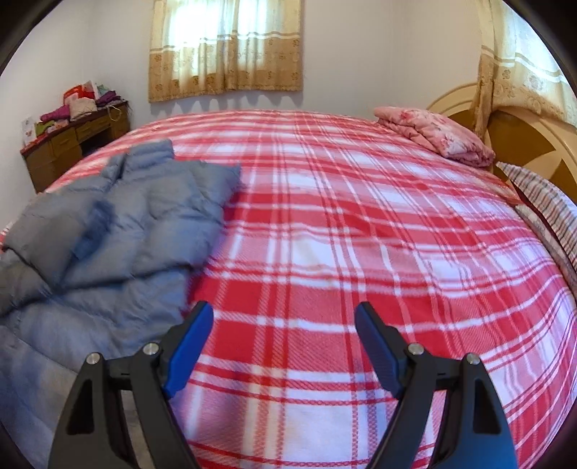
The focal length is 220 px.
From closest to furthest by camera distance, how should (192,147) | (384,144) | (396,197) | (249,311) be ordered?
1. (249,311)
2. (396,197)
3. (192,147)
4. (384,144)

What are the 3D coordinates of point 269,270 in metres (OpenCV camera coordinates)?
(-0.010, 0.021, 0.194)

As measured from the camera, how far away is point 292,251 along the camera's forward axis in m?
0.212

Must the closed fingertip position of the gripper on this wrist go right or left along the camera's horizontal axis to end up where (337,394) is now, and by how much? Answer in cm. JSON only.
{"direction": "right", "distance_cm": 3.4}

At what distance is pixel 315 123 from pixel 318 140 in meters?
0.285

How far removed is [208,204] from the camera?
8.79 inches

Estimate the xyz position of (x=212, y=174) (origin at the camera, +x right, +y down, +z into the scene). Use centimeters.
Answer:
(-8.6, -8.9, 25.6)

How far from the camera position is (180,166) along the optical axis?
11.86 inches

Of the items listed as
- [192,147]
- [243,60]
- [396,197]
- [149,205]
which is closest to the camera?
[149,205]

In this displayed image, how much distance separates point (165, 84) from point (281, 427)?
2386 mm

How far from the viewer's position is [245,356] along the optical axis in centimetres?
13.4

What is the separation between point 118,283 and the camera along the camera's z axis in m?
0.146

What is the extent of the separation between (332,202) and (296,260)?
0.396 ft

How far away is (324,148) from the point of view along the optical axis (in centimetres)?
47.2

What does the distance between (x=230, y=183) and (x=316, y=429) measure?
0.265 m

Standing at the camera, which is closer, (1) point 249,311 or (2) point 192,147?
(1) point 249,311

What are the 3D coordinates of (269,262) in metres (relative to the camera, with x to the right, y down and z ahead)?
(-0.011, 0.015, 0.201)

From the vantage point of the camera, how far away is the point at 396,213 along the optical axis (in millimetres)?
279

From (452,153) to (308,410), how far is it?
2.993ft

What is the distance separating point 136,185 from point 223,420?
0.300 metres

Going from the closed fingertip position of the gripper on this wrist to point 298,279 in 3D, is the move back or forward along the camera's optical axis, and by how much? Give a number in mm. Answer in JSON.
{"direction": "forward", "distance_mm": 58}

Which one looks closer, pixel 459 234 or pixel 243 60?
pixel 459 234

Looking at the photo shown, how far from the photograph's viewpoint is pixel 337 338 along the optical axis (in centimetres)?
14.6

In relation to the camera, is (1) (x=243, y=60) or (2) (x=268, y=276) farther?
(1) (x=243, y=60)

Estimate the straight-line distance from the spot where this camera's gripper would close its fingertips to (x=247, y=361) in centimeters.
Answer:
4.7

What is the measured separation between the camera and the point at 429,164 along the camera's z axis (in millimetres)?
494

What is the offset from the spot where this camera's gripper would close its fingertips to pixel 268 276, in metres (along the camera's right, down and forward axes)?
(-0.012, -0.010, 0.059)
